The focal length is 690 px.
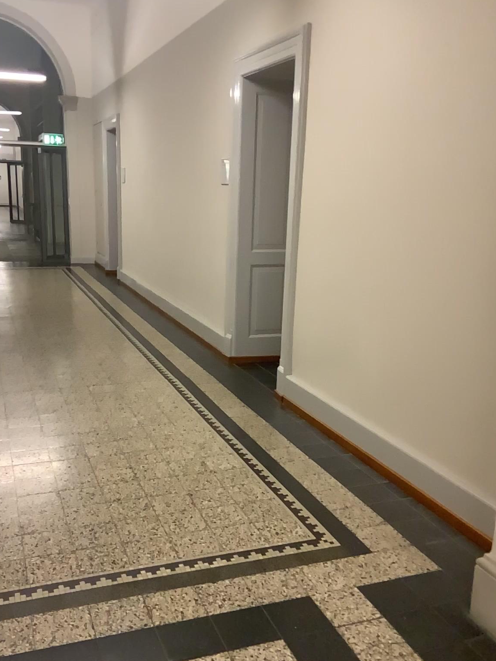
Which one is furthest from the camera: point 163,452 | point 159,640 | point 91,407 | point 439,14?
point 91,407

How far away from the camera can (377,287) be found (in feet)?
12.5

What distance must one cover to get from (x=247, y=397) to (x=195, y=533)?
1.97 meters

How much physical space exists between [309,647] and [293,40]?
375 cm

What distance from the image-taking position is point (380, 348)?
150 inches

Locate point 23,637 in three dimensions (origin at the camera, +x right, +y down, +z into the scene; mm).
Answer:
(-753, 1031, 2279)

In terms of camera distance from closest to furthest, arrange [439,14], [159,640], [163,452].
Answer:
[159,640] < [439,14] < [163,452]

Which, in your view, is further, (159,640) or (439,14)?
(439,14)

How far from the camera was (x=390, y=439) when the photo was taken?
3.76 meters

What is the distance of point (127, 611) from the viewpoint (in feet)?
8.02

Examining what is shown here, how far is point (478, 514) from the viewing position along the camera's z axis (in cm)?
303

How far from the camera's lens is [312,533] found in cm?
305

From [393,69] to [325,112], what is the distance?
731 millimetres

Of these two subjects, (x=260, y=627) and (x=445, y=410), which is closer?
(x=260, y=627)

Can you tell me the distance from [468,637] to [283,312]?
2.89m

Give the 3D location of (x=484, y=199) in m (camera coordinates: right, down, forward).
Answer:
(1.01, -0.56, 2.97)

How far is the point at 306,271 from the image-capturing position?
4.61 metres

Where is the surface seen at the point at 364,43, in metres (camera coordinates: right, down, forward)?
(0.64, -1.57, 3.83)

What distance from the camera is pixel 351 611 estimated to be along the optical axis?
2.49 metres

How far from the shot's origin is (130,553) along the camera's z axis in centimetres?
284

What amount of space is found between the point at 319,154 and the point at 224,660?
10.2 feet

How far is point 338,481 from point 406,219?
1404 mm
